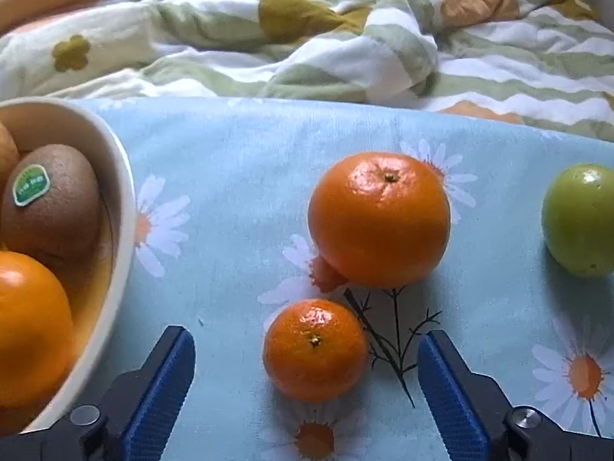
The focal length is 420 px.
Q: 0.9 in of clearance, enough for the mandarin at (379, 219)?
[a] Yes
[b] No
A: [b]
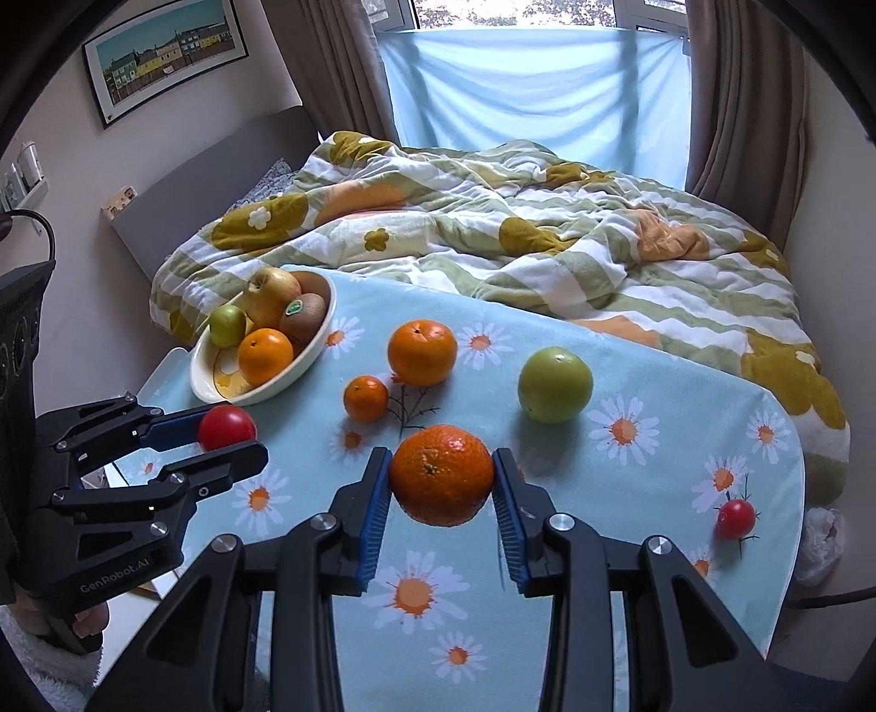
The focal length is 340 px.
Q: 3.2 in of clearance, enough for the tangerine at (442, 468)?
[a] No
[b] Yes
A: [b]
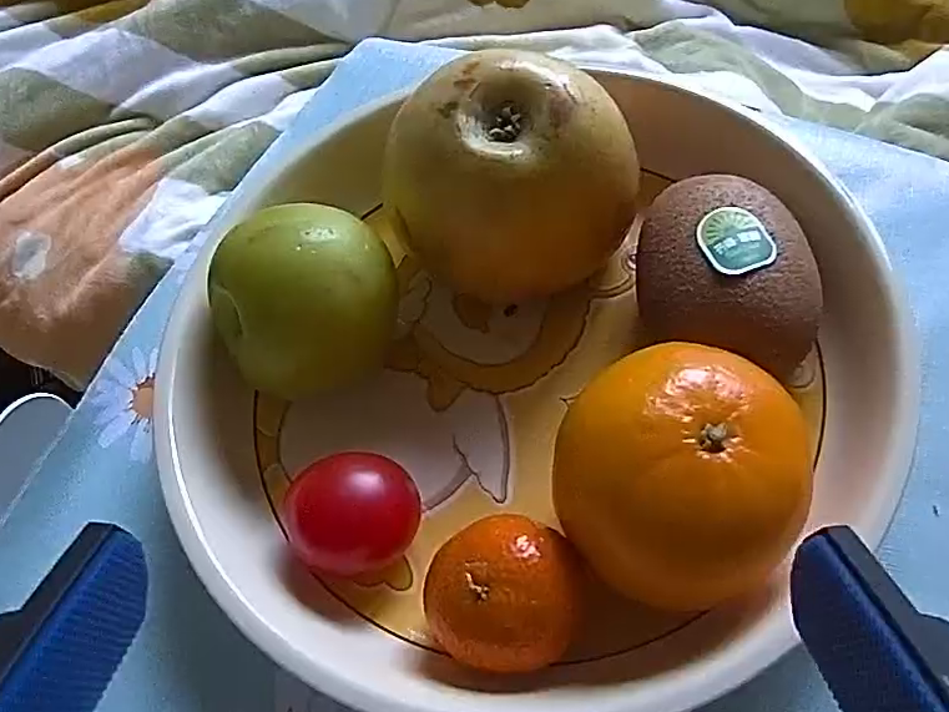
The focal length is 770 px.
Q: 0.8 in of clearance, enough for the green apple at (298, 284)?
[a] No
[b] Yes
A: [a]
